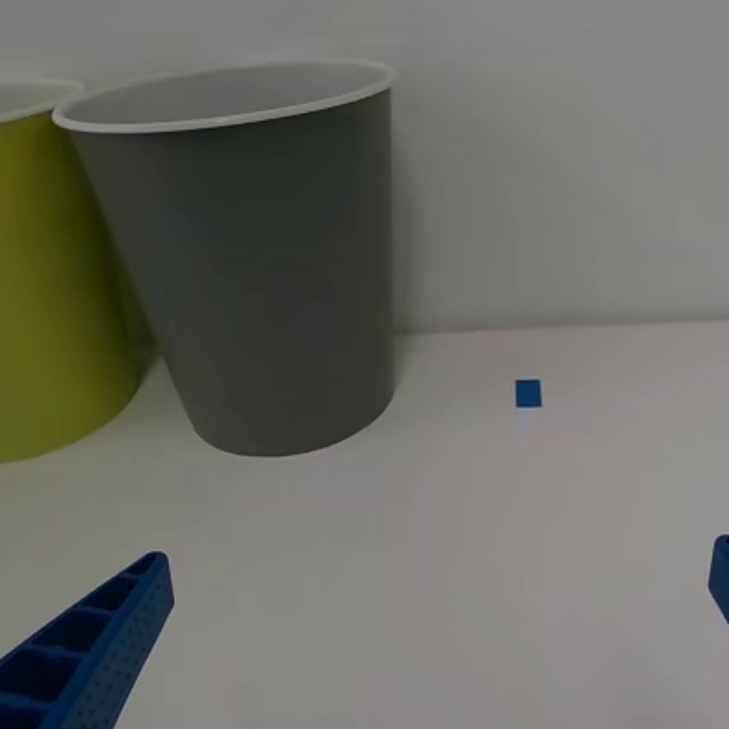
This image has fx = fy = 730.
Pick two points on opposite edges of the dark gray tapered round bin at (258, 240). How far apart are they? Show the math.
Real size ≈ 27.6 cm
Edge pixels: (222, 69), (233, 451)
Size in pixels = √((233 - 222)² + (451 - 69)²) = 382 px
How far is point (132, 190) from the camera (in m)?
0.394
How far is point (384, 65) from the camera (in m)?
0.488
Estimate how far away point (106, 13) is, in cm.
52.1
